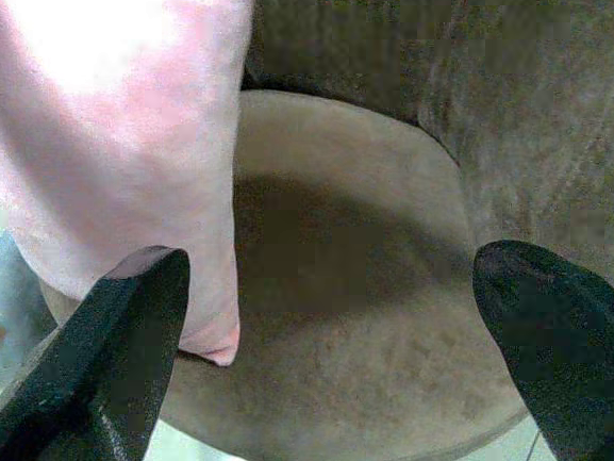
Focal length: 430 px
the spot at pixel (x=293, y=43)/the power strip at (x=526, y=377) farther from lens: no power strip visible
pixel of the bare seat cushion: (x=363, y=322)
